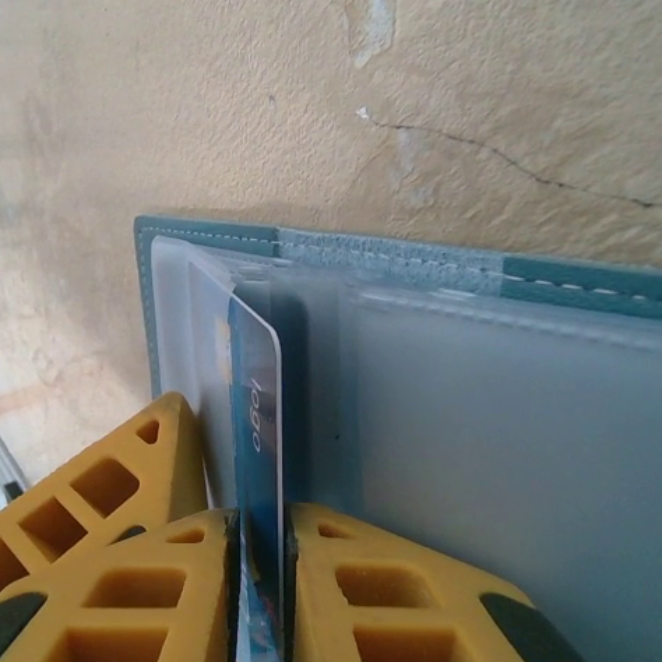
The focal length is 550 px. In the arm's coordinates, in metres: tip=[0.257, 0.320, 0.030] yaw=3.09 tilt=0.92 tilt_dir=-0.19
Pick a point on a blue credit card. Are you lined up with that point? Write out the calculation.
Blue credit card: pixel (260, 405)
Where the gripper would land if it went straight down: (263, 530)
Gap right in the image ≈ -0.001 m
Gap up in the image ≈ 0.023 m
Image right, in the arm's axes = (cos(yaw), sin(yaw)) = (cos(3.09), sin(3.09)) = (-0.999, 0.052)
Image up, in the arm's axes = (-sin(yaw), cos(yaw)) = (-0.052, -0.999)
Move = gap right × image right + gap up × image up = -0.001 × (-0.999, 0.052) + 0.023 × (-0.052, -0.999) = (0.000, -0.023) m
Goal = tip + move = (0.257, 0.320) + (0.000, -0.023) = (0.257, 0.297) m
Distance to move = √(0.000² + (-0.023)²) = 0.023 m
Lined up (within 0.02 m)? 0.023 ≥ 0.02, so no
